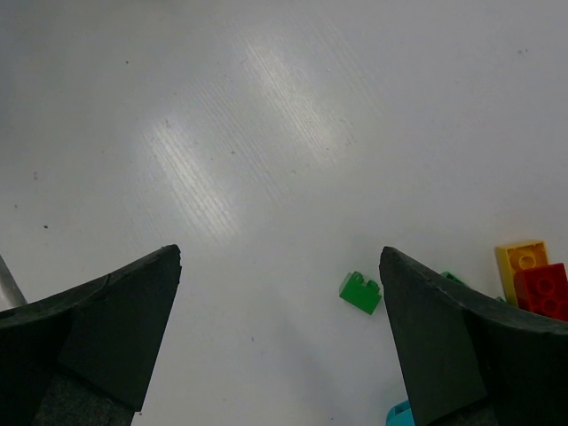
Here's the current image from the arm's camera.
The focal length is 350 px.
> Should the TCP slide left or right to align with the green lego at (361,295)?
right
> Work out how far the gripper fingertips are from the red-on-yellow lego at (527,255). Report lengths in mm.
about 246 mm
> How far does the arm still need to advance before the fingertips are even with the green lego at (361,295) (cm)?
about 5.5 cm
